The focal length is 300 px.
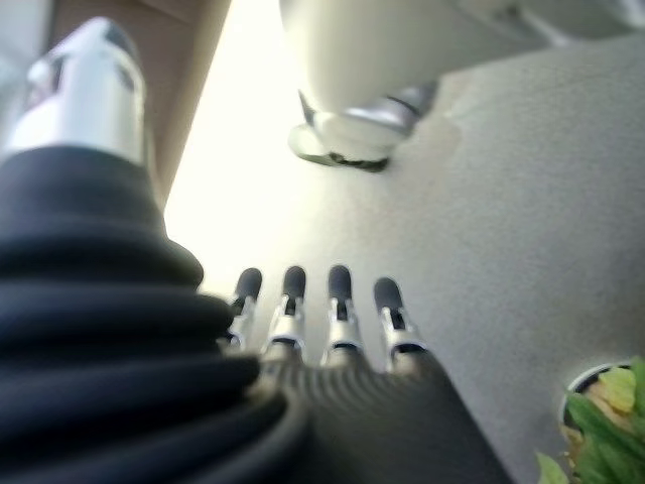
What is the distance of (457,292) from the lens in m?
0.561

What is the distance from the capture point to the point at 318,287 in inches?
23.46

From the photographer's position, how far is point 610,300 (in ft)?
1.710

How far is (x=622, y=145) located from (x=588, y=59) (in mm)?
148

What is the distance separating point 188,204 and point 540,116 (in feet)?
2.072

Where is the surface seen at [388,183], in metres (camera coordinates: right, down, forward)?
(0.160, -0.106, 0.539)

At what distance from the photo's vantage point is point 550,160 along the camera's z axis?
0.496 metres

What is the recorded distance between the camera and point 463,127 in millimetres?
502

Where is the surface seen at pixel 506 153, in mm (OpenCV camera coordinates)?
(344, -147, 503)

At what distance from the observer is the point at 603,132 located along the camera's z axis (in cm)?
47.7

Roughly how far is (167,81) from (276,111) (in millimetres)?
214

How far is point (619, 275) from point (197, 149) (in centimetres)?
78.5

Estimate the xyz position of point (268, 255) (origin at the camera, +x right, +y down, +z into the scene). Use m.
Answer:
(-0.061, 0.026, 0.606)

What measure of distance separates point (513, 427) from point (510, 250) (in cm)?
36.2

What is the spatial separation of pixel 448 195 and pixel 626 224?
0.957 ft

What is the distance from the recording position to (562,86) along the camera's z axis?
46.9cm

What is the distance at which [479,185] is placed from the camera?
51.8 cm

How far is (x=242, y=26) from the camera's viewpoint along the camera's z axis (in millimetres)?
516
